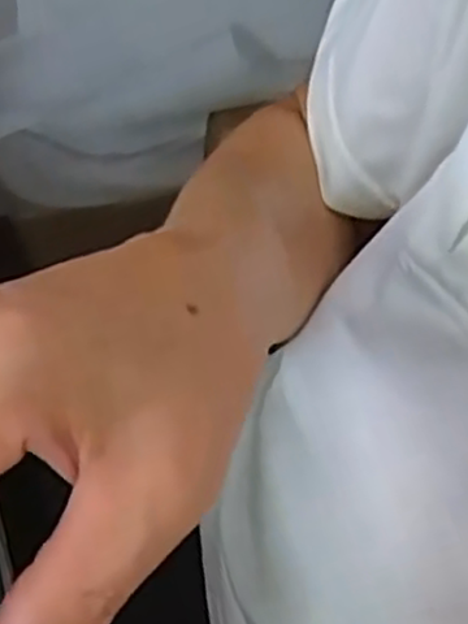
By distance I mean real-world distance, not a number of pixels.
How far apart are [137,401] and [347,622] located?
8.19 inches

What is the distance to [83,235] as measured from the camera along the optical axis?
0.989m

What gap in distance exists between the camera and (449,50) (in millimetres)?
316

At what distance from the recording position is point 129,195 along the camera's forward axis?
0.966m

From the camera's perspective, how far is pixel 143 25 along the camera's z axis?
0.997 meters

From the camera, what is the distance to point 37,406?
7.16 inches

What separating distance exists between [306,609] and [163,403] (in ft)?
0.695

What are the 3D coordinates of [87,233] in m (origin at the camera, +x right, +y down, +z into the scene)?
(-0.166, -0.088, 0.987)

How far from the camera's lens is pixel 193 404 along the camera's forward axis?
20.4 cm

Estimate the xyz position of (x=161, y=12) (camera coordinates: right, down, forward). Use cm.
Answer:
(-8.7, -35.3, 105.9)

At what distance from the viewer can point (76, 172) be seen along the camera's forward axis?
899mm

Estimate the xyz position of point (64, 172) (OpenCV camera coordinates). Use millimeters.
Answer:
(-173, -142, 891)

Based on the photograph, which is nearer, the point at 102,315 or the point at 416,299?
the point at 102,315

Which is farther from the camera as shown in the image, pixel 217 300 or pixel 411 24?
pixel 411 24

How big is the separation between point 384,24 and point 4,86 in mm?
641

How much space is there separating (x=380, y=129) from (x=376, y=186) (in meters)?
0.026

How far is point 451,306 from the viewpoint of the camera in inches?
12.58

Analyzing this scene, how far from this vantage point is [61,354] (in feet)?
0.618

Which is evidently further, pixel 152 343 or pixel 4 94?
pixel 4 94

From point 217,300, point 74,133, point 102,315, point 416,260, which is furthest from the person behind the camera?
point 74,133

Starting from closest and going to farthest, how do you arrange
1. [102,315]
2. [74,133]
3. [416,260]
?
[102,315]
[416,260]
[74,133]

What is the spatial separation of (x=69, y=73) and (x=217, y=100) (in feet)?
0.562

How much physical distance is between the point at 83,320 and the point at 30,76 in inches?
32.07
